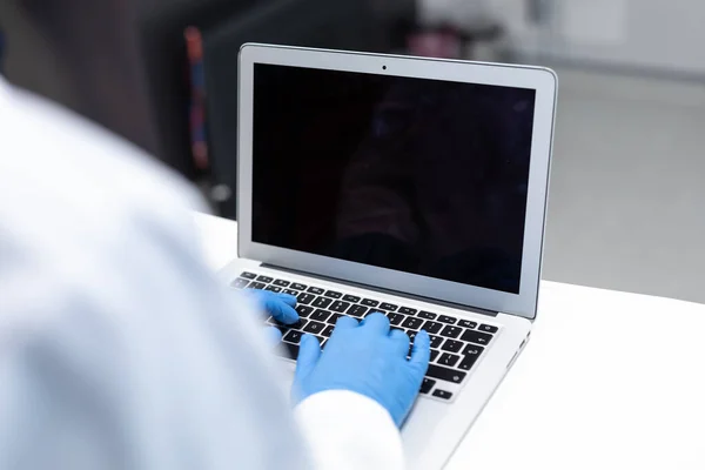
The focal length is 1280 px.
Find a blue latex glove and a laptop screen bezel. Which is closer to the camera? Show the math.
Blue latex glove: pixel (364, 364), depth: about 107.1 cm
Laptop screen bezel: pixel (423, 72), depth: about 119.1 cm
Depths: 107.1 < 119.1
Closer: blue latex glove
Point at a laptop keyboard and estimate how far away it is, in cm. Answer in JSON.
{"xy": [336, 304], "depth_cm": 123.1}
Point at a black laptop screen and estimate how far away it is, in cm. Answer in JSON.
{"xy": [394, 172], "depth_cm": 122.0}
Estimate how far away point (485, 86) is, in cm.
116.1
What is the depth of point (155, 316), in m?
0.71
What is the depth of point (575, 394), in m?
1.12
